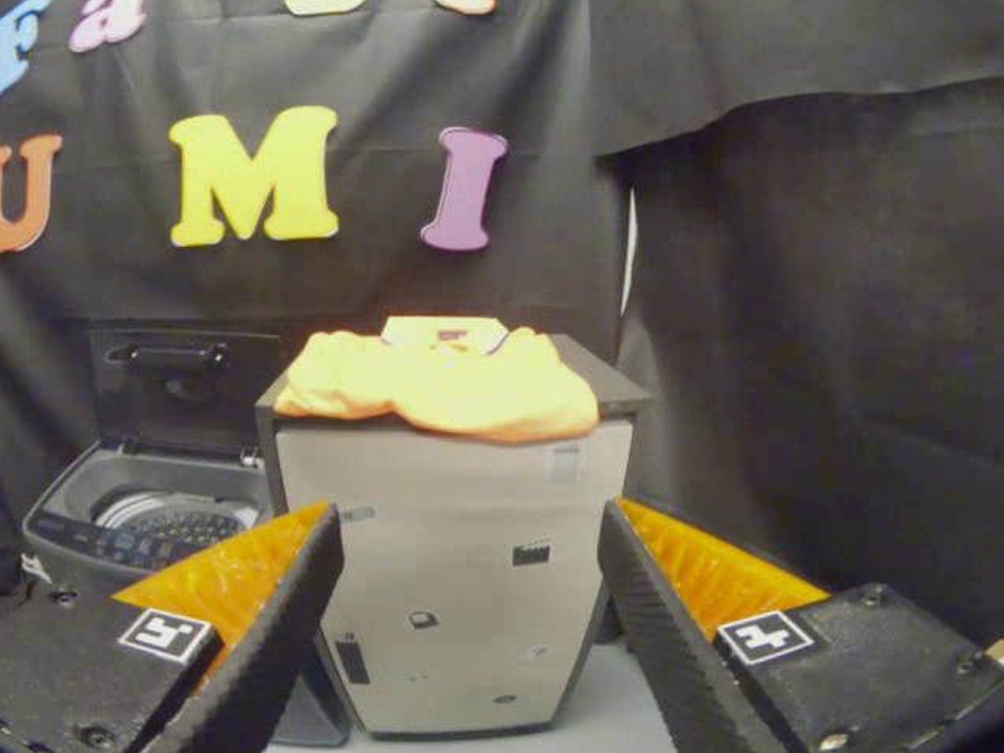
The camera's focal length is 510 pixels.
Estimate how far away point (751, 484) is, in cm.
67.1
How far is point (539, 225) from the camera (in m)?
1.041
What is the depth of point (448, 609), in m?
0.481
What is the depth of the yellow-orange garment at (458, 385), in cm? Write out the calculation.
Real size ≈ 27.5 cm
Endpoints: (286, 385), (588, 385)
Size in pixels = 588 - 286 = 302 px
Distance = focal length * real size / size in pixels = 510 * 27.5 / 302 = 46.4 cm
